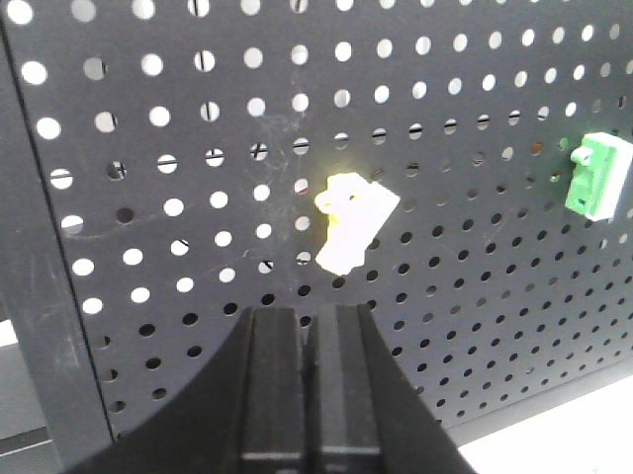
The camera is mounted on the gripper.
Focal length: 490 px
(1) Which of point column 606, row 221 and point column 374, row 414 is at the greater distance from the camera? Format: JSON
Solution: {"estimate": "point column 606, row 221"}
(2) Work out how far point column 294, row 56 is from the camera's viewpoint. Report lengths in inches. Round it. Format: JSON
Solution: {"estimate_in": 7}
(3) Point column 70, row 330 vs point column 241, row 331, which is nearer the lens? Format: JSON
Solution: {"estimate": "point column 241, row 331"}
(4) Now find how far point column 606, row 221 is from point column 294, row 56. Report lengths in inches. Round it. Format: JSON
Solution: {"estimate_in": 8}
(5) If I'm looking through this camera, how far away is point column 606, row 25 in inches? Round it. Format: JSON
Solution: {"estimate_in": 8}
